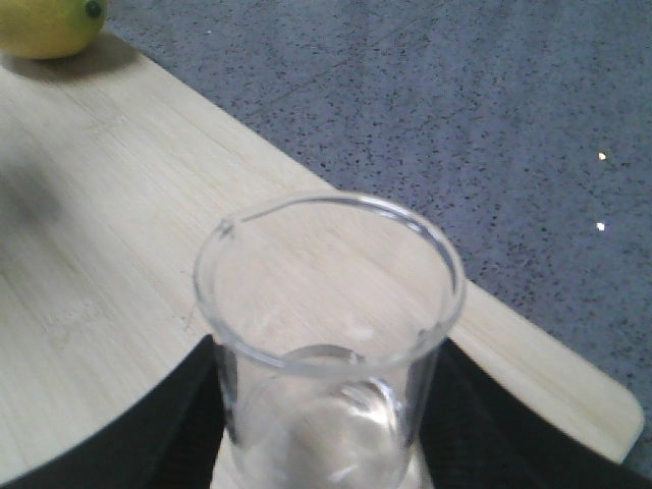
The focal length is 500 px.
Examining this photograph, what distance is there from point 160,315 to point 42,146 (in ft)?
0.394

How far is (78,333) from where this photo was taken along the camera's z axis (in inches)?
6.58

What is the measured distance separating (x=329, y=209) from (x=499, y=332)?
99 millimetres

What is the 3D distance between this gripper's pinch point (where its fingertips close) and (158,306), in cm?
8.2

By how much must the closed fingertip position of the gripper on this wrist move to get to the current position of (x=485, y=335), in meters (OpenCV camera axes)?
(0.049, 0.001, 0.043)

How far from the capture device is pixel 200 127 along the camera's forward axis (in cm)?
24.0

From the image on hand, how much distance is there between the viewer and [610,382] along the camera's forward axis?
0.488 feet

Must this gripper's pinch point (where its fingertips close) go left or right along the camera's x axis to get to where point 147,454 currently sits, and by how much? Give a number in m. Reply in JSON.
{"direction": "left", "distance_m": 0.026}

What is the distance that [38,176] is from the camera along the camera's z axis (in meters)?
0.220

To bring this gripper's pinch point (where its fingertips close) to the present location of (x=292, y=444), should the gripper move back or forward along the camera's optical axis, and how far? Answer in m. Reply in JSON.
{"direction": "back", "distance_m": 0.030}

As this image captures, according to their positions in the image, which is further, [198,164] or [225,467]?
[198,164]

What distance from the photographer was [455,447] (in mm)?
90

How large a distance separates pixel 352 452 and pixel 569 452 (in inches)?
1.38

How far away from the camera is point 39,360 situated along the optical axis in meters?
0.161

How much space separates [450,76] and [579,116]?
0.241ft

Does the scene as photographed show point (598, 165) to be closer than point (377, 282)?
No

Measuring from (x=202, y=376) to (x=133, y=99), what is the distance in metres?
0.205

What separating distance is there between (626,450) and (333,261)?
0.338ft

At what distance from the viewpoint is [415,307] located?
10.3cm

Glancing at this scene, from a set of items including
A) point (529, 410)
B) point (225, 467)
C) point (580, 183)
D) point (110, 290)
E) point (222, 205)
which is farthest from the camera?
point (580, 183)

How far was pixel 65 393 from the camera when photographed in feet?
0.502

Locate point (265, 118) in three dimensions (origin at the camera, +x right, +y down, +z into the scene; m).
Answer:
(-0.035, -0.063, 0.273)

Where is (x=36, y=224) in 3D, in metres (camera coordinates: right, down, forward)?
(-0.117, -0.004, 0.201)

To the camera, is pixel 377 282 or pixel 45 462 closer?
pixel 377 282

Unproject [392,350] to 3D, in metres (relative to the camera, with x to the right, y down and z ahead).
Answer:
(0.013, 0.025, 0.106)

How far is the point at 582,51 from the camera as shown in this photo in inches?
12.11

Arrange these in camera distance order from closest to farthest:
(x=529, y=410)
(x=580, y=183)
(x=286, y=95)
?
(x=529, y=410), (x=580, y=183), (x=286, y=95)
